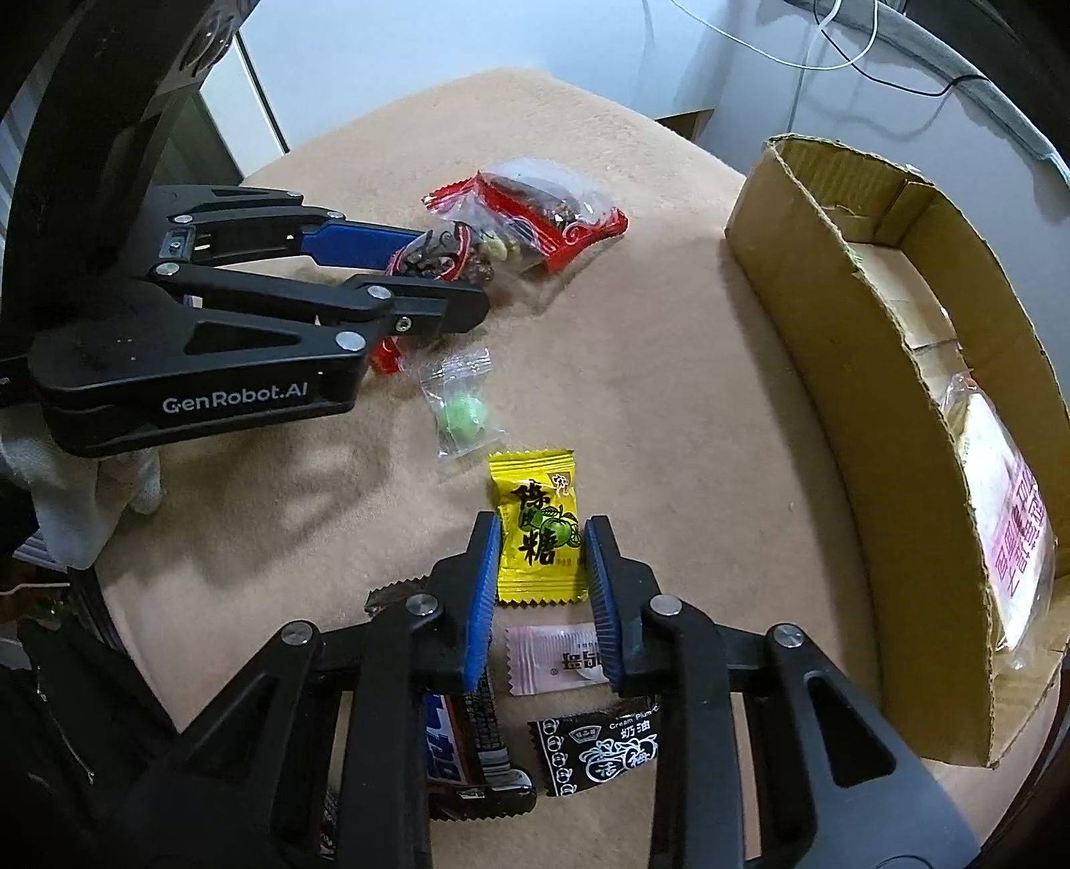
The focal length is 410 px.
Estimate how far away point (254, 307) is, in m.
0.080
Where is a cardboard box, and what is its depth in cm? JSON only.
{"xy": [826, 273], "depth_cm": 10.4}
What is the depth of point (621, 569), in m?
0.092
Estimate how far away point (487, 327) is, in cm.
15.4
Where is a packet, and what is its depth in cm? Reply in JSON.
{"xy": [533, 484], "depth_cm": 12.3}
